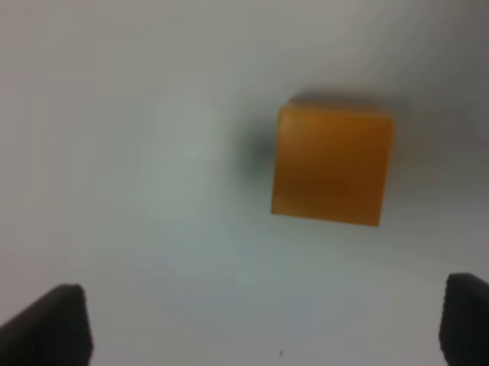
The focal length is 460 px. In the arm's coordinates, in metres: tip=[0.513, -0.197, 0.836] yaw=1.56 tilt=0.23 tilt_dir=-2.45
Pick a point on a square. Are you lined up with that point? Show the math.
Square: pixel (333, 149)
Spot straight below the gripper: (283, 208)
Gap right in the picture ≈ 0.020 m
Gap up in the picture ≈ 0.033 m
Picture right, in the arm's axes = (cos(yaw), sin(yaw)) = (cos(1.56), sin(1.56)) = (0.011, 1.000)
Picture up, in the arm's axes = (-sin(yaw), cos(yaw)) = (-1.000, 0.011)
Move = gap right * picture right + gap up * picture up = 0.020 * (0.011, 1.000) + 0.033 * (-1.000, 0.011) = (-0.033, 0.020) m
New position = tip + move = (0.513, -0.197) + (-0.033, 0.020) = (0.480, -0.177) m
Length of the move = sqrt((-0.033)^2 + 0.020^2) = 0.039 m
Lined up (within 0.02 m)? 0.039 >= 0.02, so no
